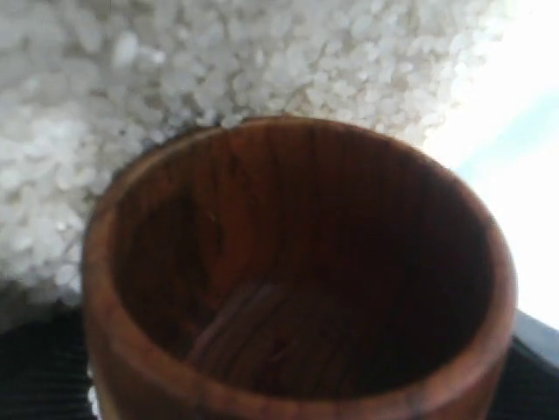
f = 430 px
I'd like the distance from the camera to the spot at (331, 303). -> It's 122 millimeters away.
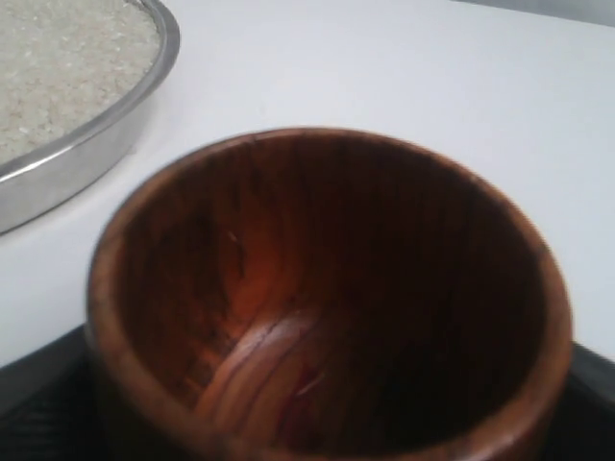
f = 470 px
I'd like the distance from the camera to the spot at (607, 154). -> It's 238 millimeters away.
